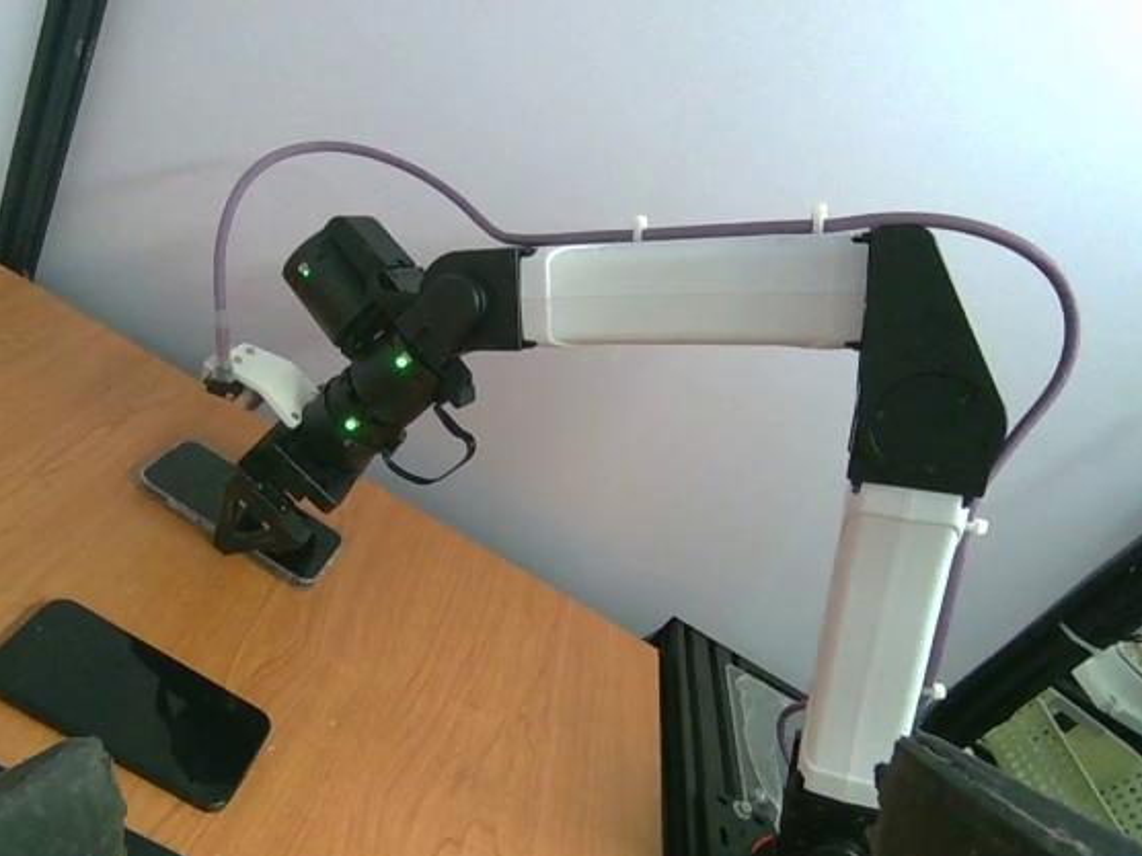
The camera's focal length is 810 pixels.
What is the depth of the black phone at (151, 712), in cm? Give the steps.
True size ≈ 14.7 cm
Edges: (10, 634), (249, 767)
Size in pixels = √((249 − 10)² + (767 − 634)²) = 274 px
Depth = focal length × true size ÷ size in pixels = 810 × 14.7 ÷ 274 = 43.5 cm
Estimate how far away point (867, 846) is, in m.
0.46
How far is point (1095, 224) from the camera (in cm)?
59.8
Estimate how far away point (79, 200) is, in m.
0.72
